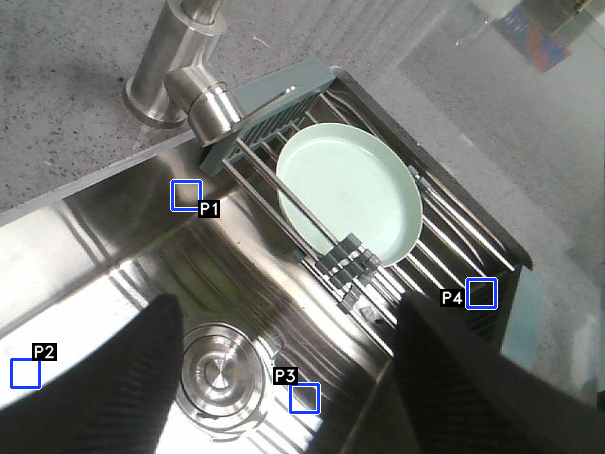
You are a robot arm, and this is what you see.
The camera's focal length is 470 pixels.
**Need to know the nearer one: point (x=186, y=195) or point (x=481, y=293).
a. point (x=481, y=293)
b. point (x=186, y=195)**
b

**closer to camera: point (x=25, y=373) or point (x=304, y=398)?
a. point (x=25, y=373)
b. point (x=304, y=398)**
a

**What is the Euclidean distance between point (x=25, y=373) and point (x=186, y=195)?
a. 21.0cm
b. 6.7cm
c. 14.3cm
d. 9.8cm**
a

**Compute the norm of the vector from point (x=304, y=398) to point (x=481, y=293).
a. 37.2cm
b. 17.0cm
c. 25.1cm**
c

